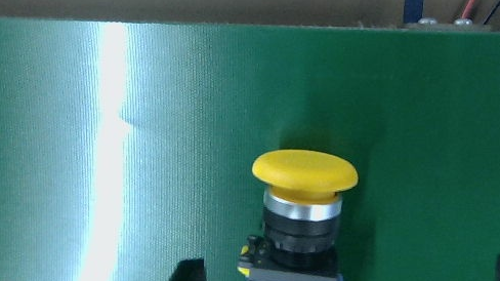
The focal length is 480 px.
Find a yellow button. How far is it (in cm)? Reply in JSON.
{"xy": [302, 175], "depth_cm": 17.5}
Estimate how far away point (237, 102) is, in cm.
19.5
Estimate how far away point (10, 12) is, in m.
0.265
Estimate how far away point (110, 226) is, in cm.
20.1
